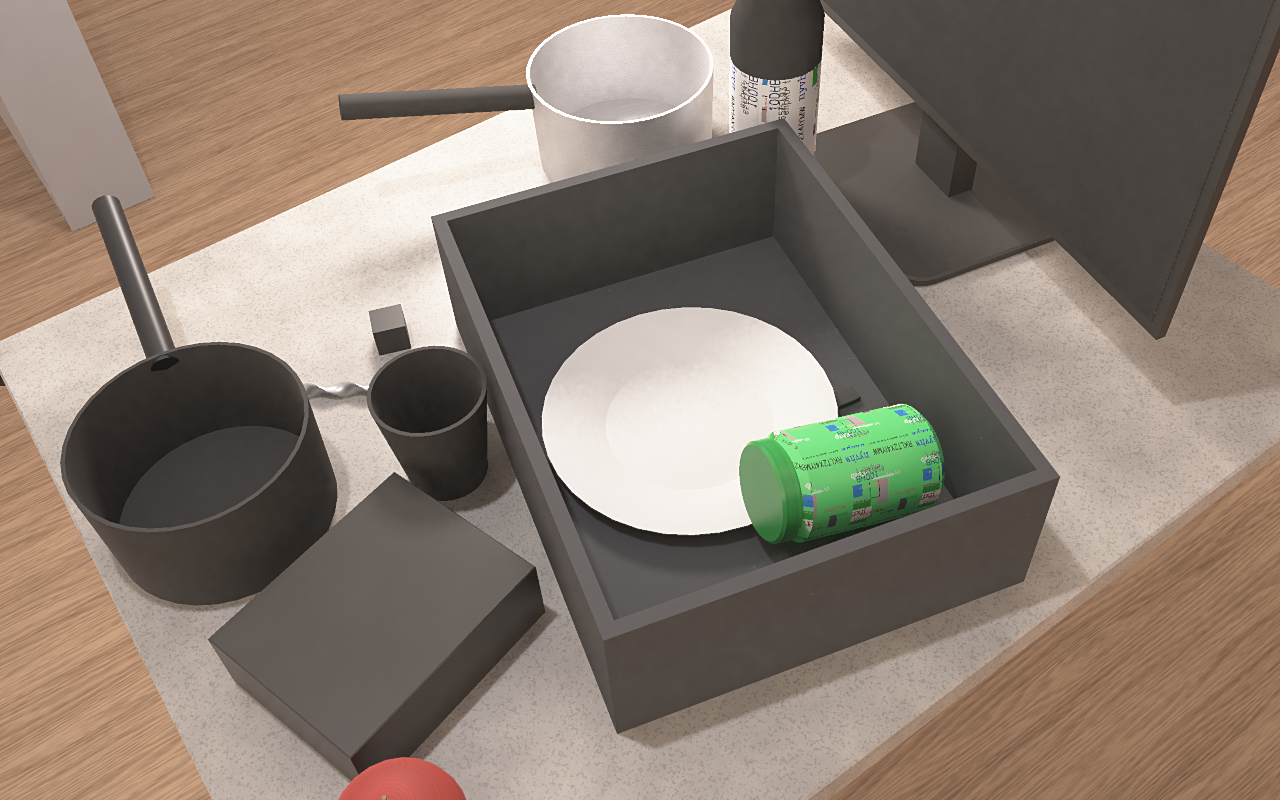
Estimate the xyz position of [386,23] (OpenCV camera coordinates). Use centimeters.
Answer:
(-53.4, -79.4, 257.2)

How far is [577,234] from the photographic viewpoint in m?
1.00

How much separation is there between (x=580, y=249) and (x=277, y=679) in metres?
0.43

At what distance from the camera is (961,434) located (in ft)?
2.77

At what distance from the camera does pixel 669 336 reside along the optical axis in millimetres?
994

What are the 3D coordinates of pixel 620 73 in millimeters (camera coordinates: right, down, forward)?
(-19, -322, 1204)

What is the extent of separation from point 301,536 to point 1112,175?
62.7cm

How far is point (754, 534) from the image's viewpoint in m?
0.88

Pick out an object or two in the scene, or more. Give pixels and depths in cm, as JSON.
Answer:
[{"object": "plate", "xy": [676, 414], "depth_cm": 94.9}]

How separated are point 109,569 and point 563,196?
43.9cm

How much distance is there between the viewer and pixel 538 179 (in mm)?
1156

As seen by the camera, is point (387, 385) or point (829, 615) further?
point (387, 385)

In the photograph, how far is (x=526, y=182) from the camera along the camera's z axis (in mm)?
1154

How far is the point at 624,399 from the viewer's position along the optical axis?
3.155 feet

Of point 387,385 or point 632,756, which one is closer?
point 632,756

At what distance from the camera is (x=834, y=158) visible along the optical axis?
1138 millimetres

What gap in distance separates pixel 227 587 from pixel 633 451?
1.007 feet
